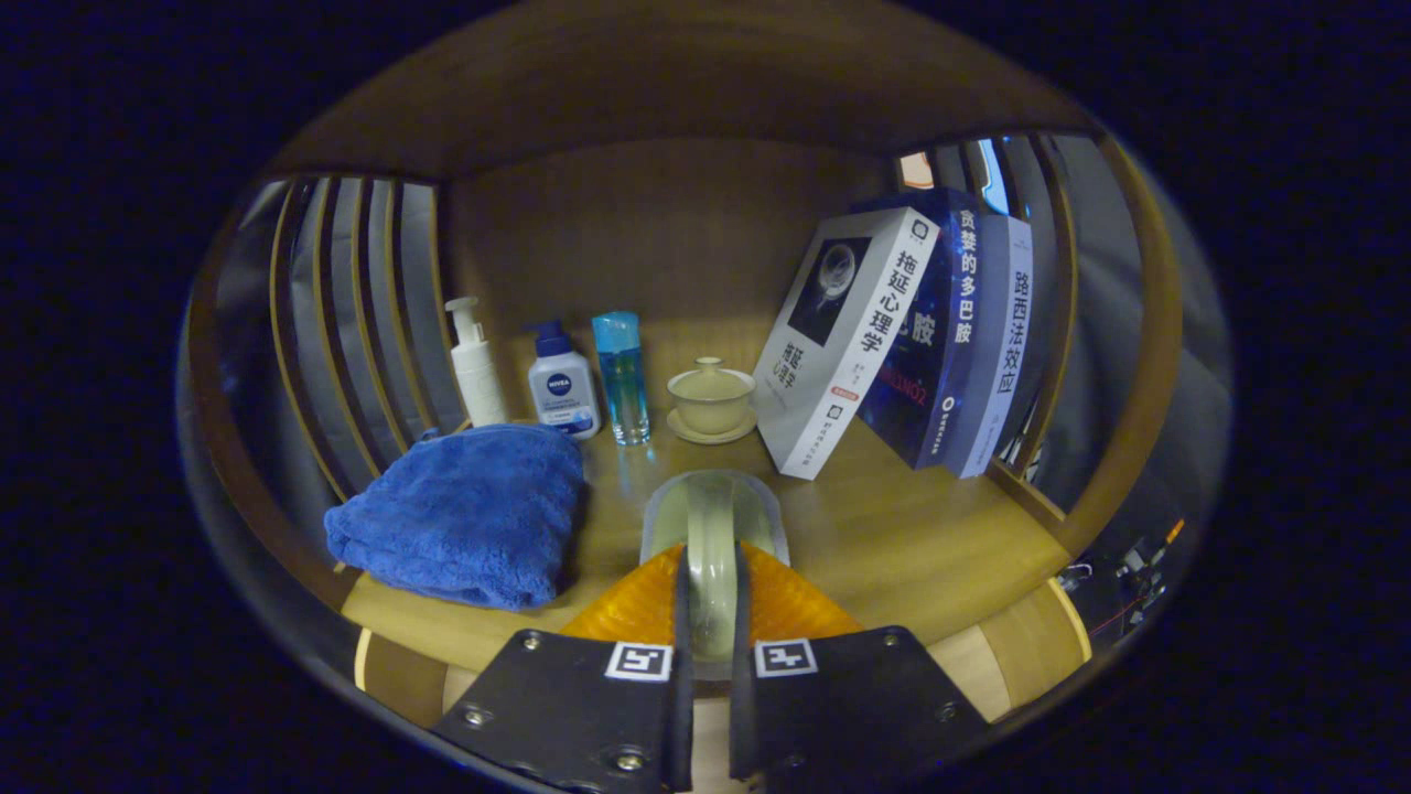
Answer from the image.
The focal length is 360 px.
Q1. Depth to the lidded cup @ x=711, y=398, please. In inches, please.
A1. 12.2 in

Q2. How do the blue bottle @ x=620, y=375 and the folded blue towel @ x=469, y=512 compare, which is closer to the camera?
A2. the folded blue towel

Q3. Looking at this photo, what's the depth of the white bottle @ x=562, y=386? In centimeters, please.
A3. 32.7 cm

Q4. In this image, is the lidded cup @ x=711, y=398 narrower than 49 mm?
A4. no

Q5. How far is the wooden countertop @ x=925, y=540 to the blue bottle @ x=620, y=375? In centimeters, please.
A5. 29.1 cm

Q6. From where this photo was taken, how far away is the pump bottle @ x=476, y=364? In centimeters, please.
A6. 30.2 cm

